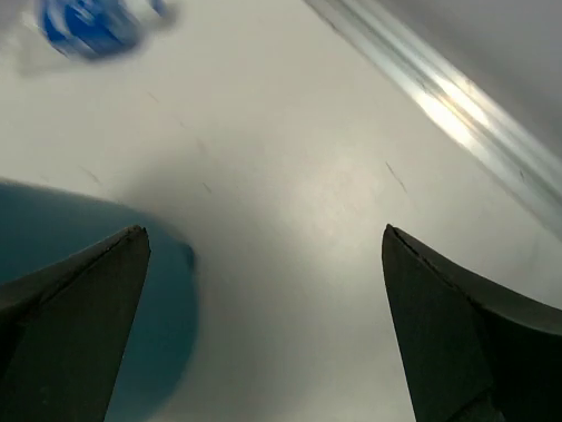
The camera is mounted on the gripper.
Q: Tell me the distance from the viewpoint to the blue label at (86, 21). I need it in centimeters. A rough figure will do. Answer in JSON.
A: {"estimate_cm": 42}
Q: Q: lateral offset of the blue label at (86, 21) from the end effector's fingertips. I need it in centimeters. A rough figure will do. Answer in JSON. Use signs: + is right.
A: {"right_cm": -19}
